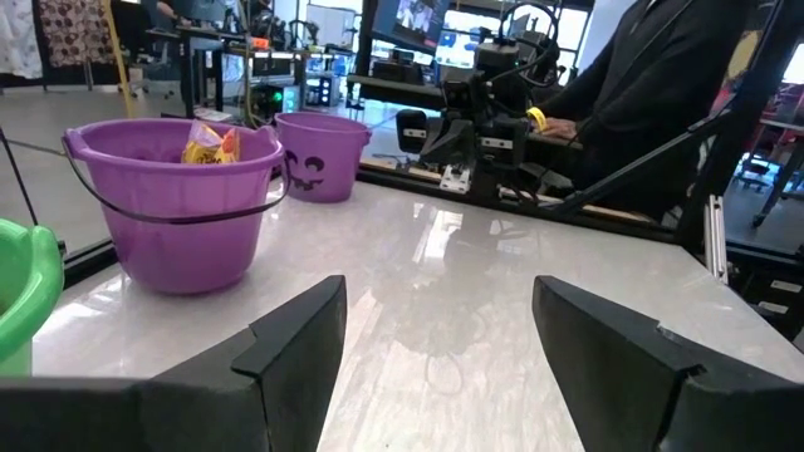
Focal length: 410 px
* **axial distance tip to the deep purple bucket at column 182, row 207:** 203 millimetres
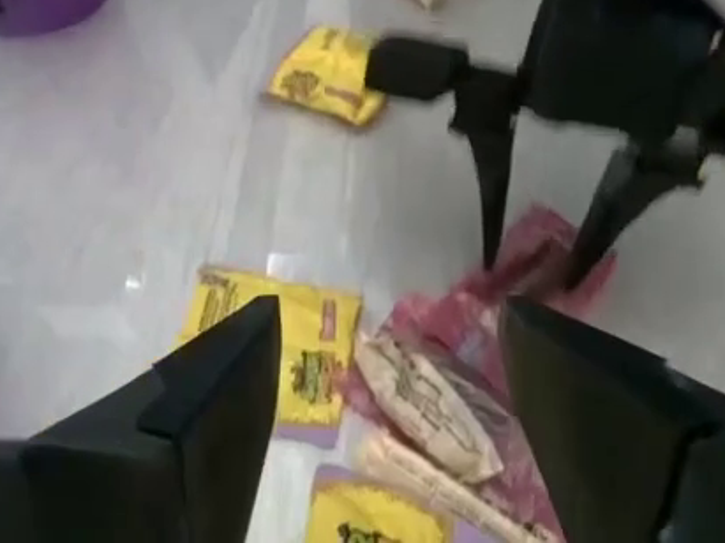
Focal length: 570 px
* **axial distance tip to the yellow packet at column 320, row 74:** 277 millimetres
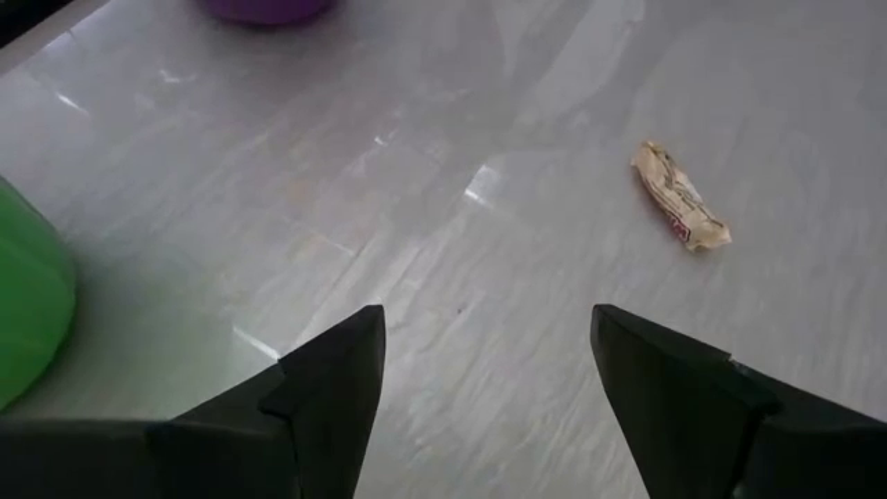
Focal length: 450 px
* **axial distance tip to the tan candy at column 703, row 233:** 162 millimetres
